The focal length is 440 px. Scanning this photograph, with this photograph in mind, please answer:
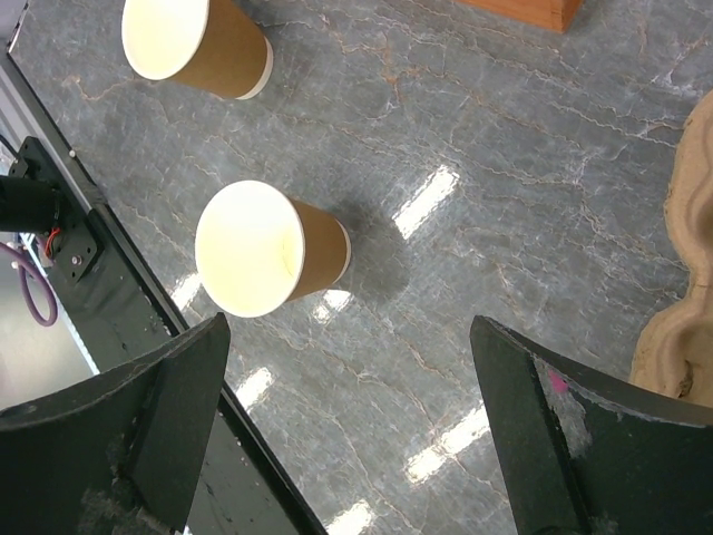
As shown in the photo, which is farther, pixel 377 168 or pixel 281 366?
pixel 281 366

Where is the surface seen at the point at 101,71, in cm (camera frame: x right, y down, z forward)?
(-28.5, -22.2, 48.6)

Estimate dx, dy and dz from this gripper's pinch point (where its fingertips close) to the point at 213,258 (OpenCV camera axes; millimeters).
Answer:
(-97, -28, 157)

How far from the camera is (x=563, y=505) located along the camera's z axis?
8.7 cm

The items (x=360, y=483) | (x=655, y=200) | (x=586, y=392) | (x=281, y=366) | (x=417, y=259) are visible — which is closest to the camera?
(x=586, y=392)

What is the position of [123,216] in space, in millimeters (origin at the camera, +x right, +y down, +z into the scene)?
(-253, -57, 474)

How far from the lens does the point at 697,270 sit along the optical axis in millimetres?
210

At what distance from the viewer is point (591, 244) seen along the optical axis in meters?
0.275

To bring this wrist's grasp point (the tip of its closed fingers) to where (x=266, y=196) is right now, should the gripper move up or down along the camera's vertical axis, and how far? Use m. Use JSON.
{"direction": "up", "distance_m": 0.068}

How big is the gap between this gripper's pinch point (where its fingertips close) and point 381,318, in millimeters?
193

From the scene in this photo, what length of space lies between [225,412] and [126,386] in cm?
35.5

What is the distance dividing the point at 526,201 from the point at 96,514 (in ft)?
0.930

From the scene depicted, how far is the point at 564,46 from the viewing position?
280mm

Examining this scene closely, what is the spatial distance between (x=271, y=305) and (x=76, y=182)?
15.02 inches

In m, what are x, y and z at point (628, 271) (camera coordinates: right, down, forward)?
(0.169, 0.002, 0.266)

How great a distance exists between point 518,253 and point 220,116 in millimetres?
296

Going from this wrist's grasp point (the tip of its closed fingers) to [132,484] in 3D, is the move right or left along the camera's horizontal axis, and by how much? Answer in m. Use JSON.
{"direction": "left", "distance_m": 0.042}

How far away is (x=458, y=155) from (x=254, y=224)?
0.517 ft

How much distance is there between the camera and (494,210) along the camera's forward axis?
30.1 cm

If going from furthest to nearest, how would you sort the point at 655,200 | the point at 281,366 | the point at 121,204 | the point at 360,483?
the point at 121,204 > the point at 281,366 > the point at 360,483 > the point at 655,200

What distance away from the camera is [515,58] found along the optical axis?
0.960 ft

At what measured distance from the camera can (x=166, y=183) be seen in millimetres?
443

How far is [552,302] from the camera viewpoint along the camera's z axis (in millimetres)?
285

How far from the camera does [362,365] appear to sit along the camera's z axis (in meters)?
0.347

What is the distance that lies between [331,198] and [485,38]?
16.1cm

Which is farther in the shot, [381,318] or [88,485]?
[381,318]

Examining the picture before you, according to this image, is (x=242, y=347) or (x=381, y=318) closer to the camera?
(x=381, y=318)
